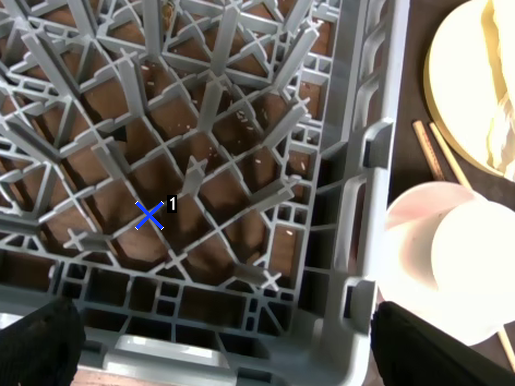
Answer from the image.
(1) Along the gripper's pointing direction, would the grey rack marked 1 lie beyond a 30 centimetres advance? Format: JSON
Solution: {"estimate": false}
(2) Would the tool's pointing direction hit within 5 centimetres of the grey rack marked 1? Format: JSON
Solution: {"estimate": false}
